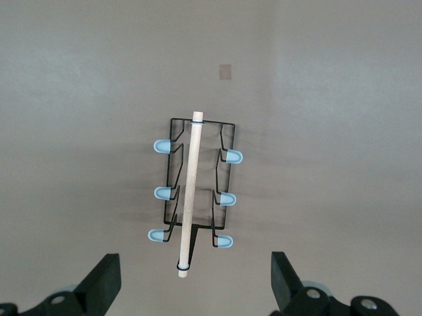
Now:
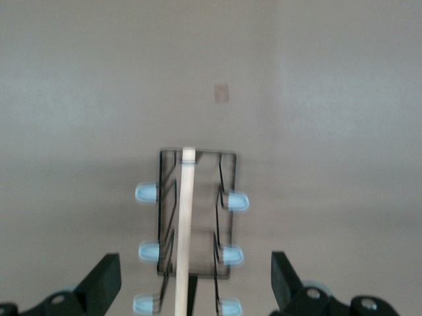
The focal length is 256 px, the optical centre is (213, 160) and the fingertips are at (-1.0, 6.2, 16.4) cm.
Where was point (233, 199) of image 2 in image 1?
[230, 154]
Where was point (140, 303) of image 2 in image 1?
[153, 232]
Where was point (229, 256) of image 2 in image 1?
[225, 199]
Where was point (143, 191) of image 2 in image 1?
[160, 144]
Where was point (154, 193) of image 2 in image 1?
[169, 145]
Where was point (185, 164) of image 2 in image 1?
[194, 122]
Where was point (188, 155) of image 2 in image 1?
[197, 117]
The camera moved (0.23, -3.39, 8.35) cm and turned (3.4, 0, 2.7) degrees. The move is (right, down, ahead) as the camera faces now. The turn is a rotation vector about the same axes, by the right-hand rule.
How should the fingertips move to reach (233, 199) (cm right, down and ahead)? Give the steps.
Match in image 1: (230, 154)
Lens distortion: small
Corrected for the turn = (230, 154) rotated by (-3.4, 0, -2.7) degrees = (230, 168)
Parallax in y = 168 − 199 = -31 px
Pixels from centre = 168 − 160 = 8 px
Depth = (focal length × move down − pixels from centre × move ahead) ÷ parallax = (256 × (-3.39) − 8 × 8.35) ÷ (-31) = (-867.84 − 66.8) ÷ (-31) = -934.64 ÷ (-31) = 30.1 cm
Right of the camera = (x − centre x) × depth ÷ focal length = (233 − 213) × 30.1 ÷ 256 = 2.4 cm
Down from the camera = (y − centre y) × depth ÷ focal length = (199 − 160) × 30.1 ÷ 256 = 4.6 cm
Offset = (right, down, depth) − fingertips = (2.4, 4.6, 30.1) − (-1.0, 6.2, 16.4) = (3.4, -1.6, 13.7) cm
Between the fingers? no
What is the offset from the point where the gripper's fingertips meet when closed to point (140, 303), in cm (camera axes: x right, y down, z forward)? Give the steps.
Match in image 1: (153, 232)
Lens distortion: small
Corrected for the turn = (153, 232) rotated by (-3.4, 0, -2.7) degrees = (156, 252)
Parallax in y = 252 − 303 = -51 px
Pixels from centre = 252 − 160 = 92 px
Depth = (focal length × move down − pixels from centre × move ahead) ÷ parallax = (256 × (-3.39) − 92 × 8.35) ÷ (-51) = (-867.84 − 768.2) ÷ (-51) = -1636.04 ÷ (-51) = 32.1 cm
Right of the camera ≈ -9.3 cm
Down from the camera ≈ 18.0 cm
Offset = (right, down, depth) − fingertips = (-9.3, 18.0, 32.1) − (-1.0, 6.2, 16.4) = (-8.3, 11.8, 15.7) cm
Between the fingers? no
